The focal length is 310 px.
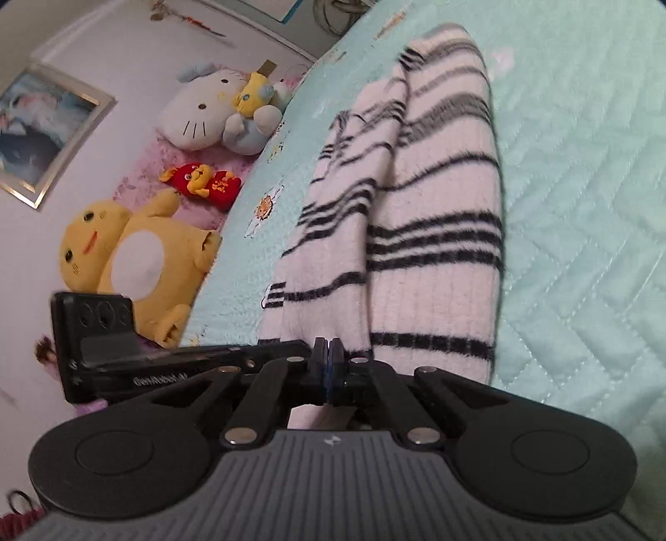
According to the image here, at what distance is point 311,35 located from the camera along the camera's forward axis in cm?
185.9

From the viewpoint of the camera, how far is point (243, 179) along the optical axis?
4.160 ft

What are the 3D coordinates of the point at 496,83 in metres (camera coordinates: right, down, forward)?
(0.112, -0.132, 0.166)

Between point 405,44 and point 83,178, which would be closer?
point 405,44

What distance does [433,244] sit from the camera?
133 millimetres

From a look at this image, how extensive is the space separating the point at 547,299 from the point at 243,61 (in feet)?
7.660

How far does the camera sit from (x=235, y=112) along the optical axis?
3.818ft

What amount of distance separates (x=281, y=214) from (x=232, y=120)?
959 millimetres

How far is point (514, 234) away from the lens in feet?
0.391

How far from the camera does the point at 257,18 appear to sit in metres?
1.740

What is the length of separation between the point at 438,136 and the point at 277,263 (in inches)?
10.41

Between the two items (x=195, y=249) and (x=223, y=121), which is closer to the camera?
(x=195, y=249)

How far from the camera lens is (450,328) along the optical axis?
0.361 feet

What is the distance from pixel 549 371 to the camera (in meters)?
0.083

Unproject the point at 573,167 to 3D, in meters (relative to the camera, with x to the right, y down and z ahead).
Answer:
(0.105, -0.046, 0.101)

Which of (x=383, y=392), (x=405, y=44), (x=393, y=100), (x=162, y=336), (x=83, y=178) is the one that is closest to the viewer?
(x=383, y=392)

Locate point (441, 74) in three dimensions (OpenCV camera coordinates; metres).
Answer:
(0.077, -0.144, 0.184)

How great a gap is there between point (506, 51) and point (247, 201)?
787 mm

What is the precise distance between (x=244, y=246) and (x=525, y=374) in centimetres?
57.4

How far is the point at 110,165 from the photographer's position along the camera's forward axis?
1.209m

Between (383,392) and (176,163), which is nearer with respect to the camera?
(383,392)

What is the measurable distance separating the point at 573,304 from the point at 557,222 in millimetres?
36

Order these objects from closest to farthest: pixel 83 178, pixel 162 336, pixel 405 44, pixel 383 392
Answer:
1. pixel 383 392
2. pixel 405 44
3. pixel 162 336
4. pixel 83 178
